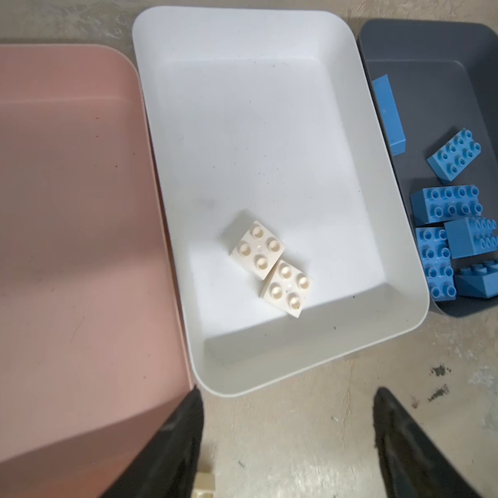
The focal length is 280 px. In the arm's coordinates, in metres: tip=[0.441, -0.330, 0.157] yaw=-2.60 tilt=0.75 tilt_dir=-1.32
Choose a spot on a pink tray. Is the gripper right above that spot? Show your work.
Pink tray: at (13, 216)
Going straight down, the gripper lands at: (242, 353)
Offset right in the picture ≈ -0.162 m
Offset up in the picture ≈ 0.091 m
Picture right, in the arm's axes = (cos(yaw), sin(yaw)) = (cos(-2.60), sin(-2.60)) = (-0.857, -0.516)
Picture up, in the arm's axes = (-sin(yaw), cos(yaw)) = (0.516, -0.857)
Move = offset right × picture right + offset up × picture up = -0.162 × (-0.857, -0.516) + 0.091 × (0.516, -0.857) = (0.186, 0.006) m
New position = tip + move = (0.441, -0.330) + (0.186, 0.006) = (0.627, -0.324) m
Length of the move = √(0.186² + 0.006²) = 0.186 m
Lined up (within 0.02 m)? 0.186 ≥ 0.02, so no
